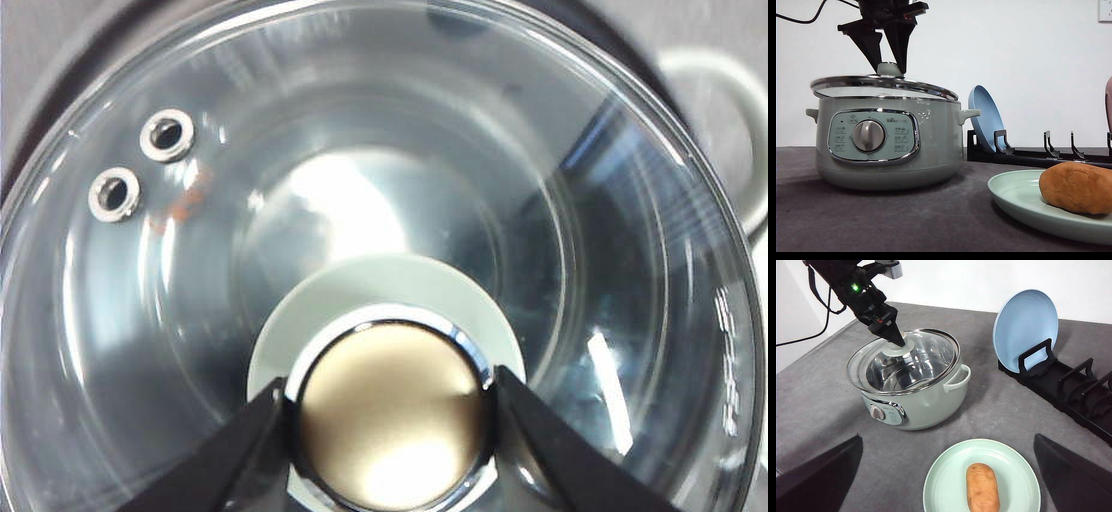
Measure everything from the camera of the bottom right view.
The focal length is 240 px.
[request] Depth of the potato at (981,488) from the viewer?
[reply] Maybe 15in.
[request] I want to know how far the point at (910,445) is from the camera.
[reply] Roughly 21in from the viewpoint.
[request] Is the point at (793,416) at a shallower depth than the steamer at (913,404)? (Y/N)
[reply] N
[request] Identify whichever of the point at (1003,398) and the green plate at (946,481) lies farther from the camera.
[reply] My answer is the point at (1003,398).
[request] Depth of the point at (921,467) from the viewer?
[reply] Roughly 19in.
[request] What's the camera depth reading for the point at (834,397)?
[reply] Roughly 27in from the viewpoint.
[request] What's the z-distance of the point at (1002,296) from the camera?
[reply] Depth: 33in.
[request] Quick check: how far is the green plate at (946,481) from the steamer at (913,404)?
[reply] roughly 6in
